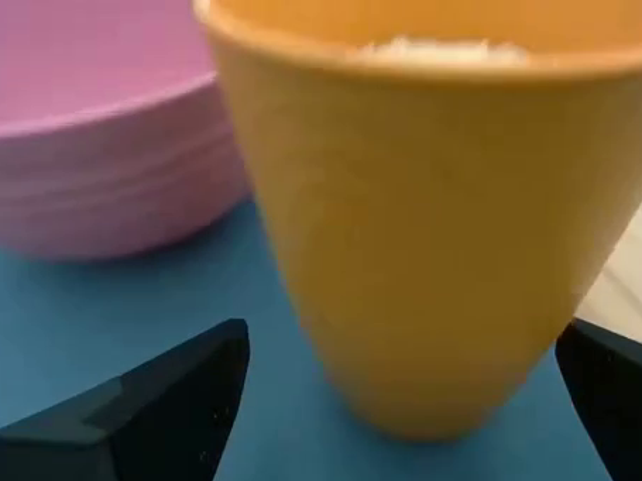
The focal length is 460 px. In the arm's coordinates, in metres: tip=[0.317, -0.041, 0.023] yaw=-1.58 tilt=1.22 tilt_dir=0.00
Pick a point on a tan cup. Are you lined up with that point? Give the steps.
Tan cup: pixel (450, 177)
Where the gripper would land if lowered vertically: (404, 426)
Offset right in the image ≈ 0.000 m
Offset up in the image ≈ -0.026 m (measured parallel to the ground, though from here the point appears above the landing spot)
Image right, in the arm's axes = (cos(yaw), sin(yaw)) = (cos(-1.58), sin(-1.58)) = (-0.009, -1.000)
Image up, in the arm's axes = (-sin(yaw), cos(yaw)) = (1.000, -0.009)
Move = offset right × image right + offset up × image up = 0.000 × (-0.009, -1.000) + (-0.026) × (1.000, -0.009) = (-0.026, 0.000) m
Target = tip + move = (0.317, -0.041) + (-0.026, 0.000) = (0.291, -0.041) m
Length of the move = √((-0.026)² + 0.000²) = 0.026 m
Lined up (within 0.02 m)? 0.026 ≥ 0.02, so no
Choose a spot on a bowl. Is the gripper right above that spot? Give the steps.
Bowl: pixel (81, 168)
Where the gripper would land if lowered vertically: (404, 426)
Offset right in the image ≈ -0.080 m
Offset up in the image ≈ 0.028 m
Image right, in the arm's axes = (cos(yaw), sin(yaw)) = (cos(-1.58), sin(-1.58)) = (-0.009, -1.000)
Image up, in the arm's axes = (-sin(yaw), cos(yaw)) = (1.000, -0.009)
Move = offset right × image right + offset up × image up = -0.080 × (-0.009, -1.000) + 0.028 × (1.000, -0.009) = (0.029, 0.080) m
Target = tip + move = (0.317, -0.041) + (0.029, 0.080) = (0.346, 0.039) m
Length of the move = √(0.029² + 0.080²) = 0.085 m
Lined up (within 0.02 m)? 0.085 ≥ 0.02, so no
